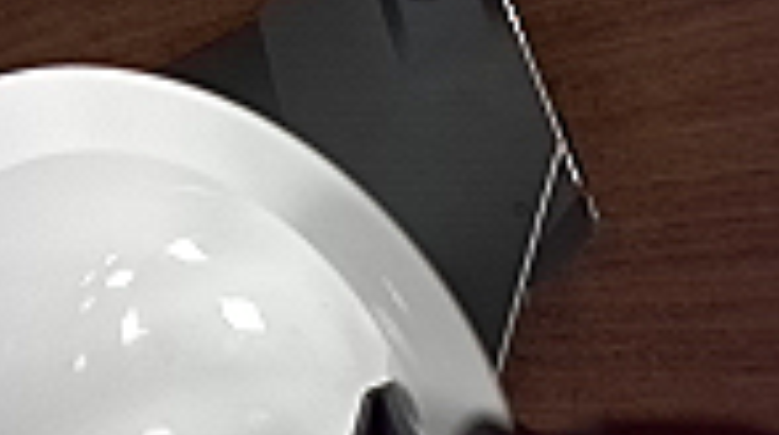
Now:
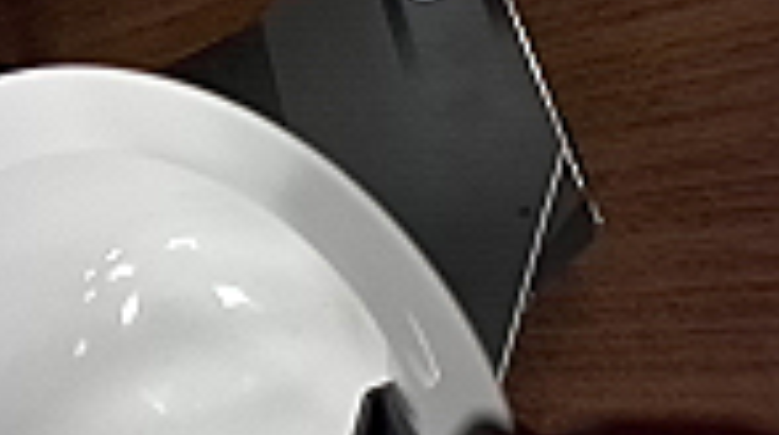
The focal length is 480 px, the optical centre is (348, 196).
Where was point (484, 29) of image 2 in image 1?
[480, 23]
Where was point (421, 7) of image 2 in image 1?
[416, 2]
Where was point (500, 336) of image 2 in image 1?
[498, 335]
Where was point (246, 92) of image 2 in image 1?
[244, 92]
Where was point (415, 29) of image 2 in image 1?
[411, 26]
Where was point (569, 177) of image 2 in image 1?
[564, 172]
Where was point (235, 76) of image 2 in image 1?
[232, 75]
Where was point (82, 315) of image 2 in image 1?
[82, 330]
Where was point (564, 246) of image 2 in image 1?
[561, 244]
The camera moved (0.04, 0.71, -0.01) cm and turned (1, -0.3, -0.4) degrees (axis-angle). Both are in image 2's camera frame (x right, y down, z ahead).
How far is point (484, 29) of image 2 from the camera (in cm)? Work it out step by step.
In image 1: (480, 23)
Lens distortion: small
Without the rotation = (480, 23) rotated by (-1, 0.3, 0.4) degrees = (483, 33)
Parallax in y = 33 − 29 = 4 px, too small to triangulate
Depth ≈ 40.7 cm
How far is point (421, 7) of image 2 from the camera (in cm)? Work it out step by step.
In image 1: (416, 2)
Lens distortion: small
Without the rotation = (416, 2) rotated by (-1, 0.3, 0.4) degrees = (419, 12)
Parallax in y = 12 − 7 = 5 px, too small to triangulate
Depth ≈ 42.7 cm
